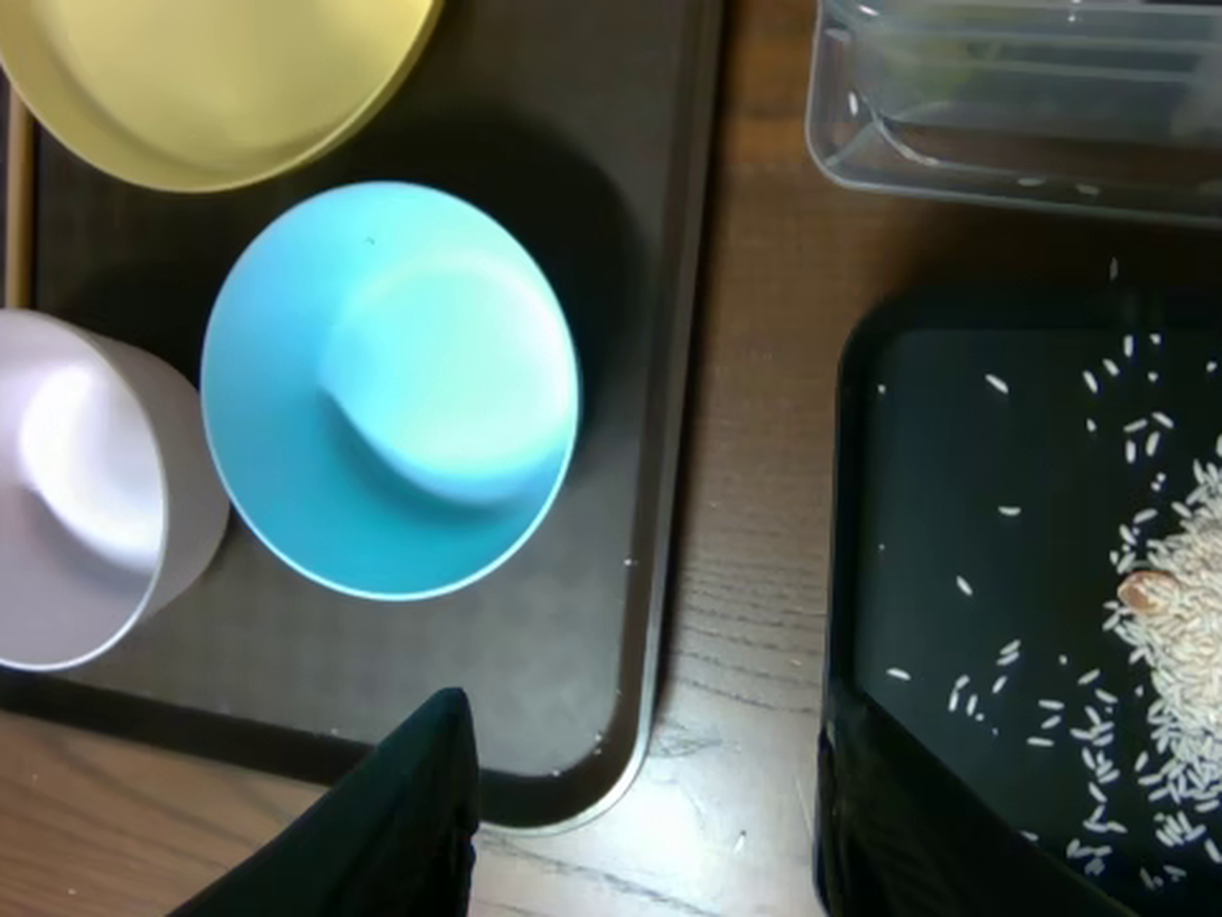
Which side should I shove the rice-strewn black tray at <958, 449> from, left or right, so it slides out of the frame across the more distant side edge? right
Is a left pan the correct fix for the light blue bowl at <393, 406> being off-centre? yes
